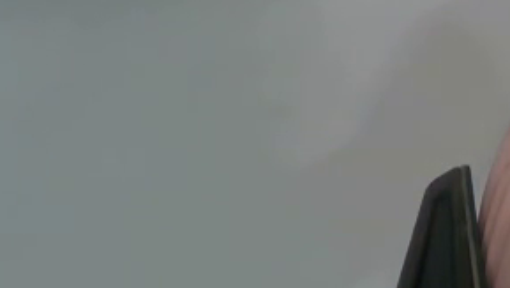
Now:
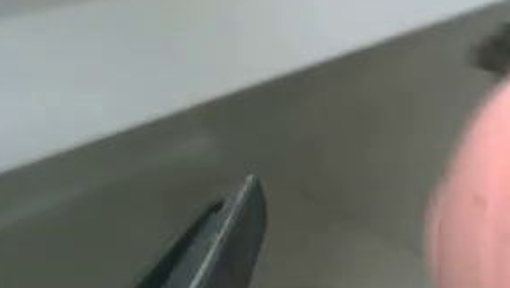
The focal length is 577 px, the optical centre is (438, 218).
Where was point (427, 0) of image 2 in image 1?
out of view
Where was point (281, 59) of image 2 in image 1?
out of view
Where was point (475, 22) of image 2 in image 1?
out of view
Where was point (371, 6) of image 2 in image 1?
out of view
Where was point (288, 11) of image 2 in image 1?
out of view
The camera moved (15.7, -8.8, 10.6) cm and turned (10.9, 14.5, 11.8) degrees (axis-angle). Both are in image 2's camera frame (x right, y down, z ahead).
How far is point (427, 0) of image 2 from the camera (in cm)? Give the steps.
Match in image 1: out of view, so can't triangulate
Depth ≈ 22.2 cm
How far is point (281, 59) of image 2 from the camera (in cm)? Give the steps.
Match in image 1: out of view, so can't triangulate
Depth ≈ 18.3 cm
